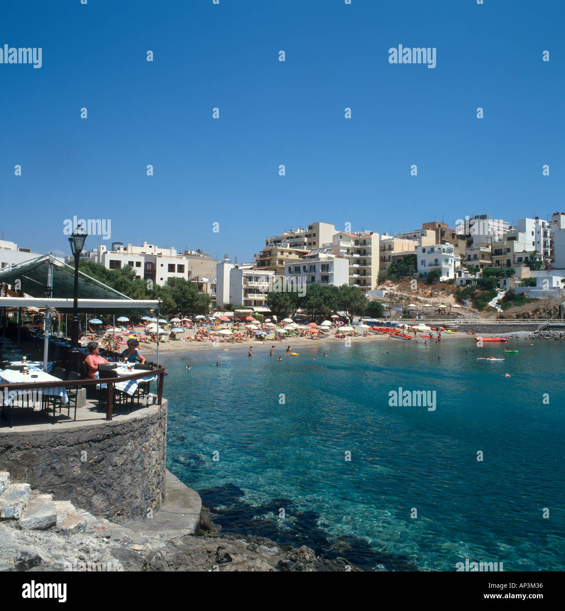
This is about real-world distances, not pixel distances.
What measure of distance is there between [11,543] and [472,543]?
1015 cm

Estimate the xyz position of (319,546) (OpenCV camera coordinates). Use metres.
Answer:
(0.88, 5.79, 10.51)

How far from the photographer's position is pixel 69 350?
12.4 meters

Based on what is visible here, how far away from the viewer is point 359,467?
51.1ft

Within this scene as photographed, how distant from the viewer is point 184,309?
2544 inches

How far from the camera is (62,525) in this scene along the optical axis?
6.64m

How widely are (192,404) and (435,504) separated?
1507 centimetres

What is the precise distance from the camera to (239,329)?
6162 centimetres

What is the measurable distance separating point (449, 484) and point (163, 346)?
37.1m

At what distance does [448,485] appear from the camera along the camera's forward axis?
46.7 ft

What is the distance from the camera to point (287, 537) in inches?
425

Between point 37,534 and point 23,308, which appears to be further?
point 23,308

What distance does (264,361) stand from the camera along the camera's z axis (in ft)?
140

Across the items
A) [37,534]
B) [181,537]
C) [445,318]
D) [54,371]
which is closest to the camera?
[37,534]

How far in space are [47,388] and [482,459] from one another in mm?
15388

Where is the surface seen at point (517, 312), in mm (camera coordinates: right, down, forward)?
(42774, 1320, 79562)

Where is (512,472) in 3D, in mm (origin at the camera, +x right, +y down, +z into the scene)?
(8080, 5884, 15375)

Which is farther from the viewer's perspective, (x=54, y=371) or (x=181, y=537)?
(x=54, y=371)

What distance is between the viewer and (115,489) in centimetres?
820

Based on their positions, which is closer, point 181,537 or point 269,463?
point 181,537

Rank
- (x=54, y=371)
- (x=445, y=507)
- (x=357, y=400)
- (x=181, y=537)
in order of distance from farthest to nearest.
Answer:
(x=357, y=400), (x=445, y=507), (x=54, y=371), (x=181, y=537)

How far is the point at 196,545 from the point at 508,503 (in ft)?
31.8

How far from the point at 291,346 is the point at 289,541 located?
45.2m
